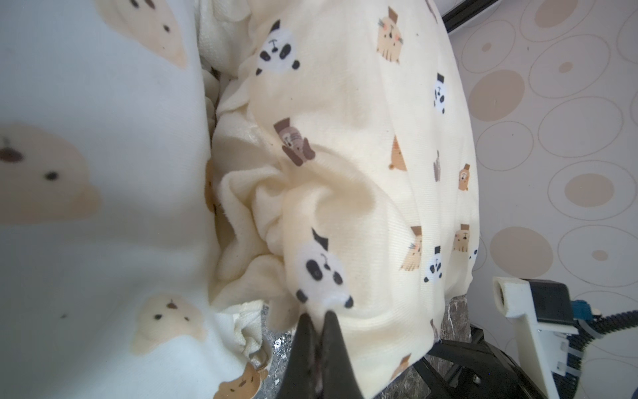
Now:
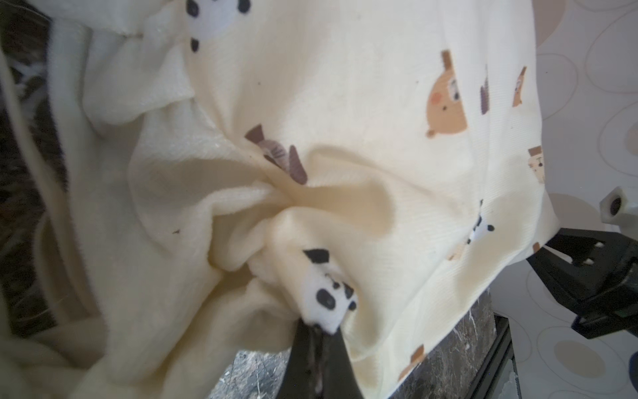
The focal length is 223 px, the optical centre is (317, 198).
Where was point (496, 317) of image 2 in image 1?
[472, 328]
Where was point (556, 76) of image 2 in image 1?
[518, 137]
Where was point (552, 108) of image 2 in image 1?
[516, 160]
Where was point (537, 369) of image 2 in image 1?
hidden
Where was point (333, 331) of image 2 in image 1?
moved
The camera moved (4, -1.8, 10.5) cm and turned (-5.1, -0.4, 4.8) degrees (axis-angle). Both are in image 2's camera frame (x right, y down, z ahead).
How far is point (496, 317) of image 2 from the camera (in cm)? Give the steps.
In image 1: (472, 328)
Lens distortion: small, but non-square pixels can throw off triangulation
Depth ~ 47.2 cm
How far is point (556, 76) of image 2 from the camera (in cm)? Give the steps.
In image 1: (518, 137)
Lens distortion: small, but non-square pixels can throw off triangulation
Depth ~ 36.2 cm
